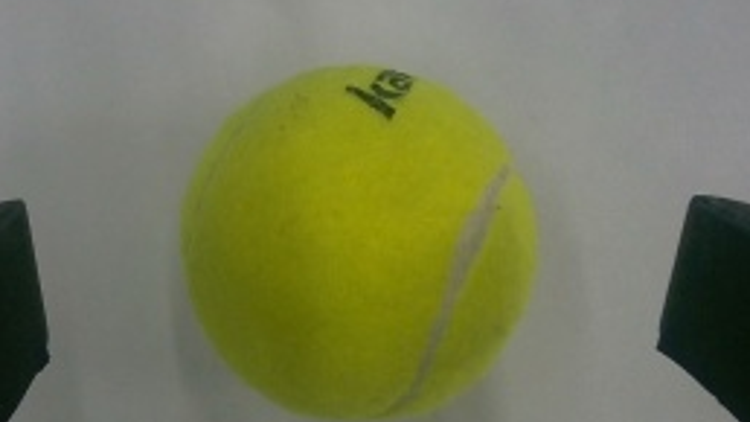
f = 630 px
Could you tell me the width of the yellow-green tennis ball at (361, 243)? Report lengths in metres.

Around 0.060 metres across.

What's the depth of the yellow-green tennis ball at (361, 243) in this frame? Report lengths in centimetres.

I'd say 9.3 centimetres.

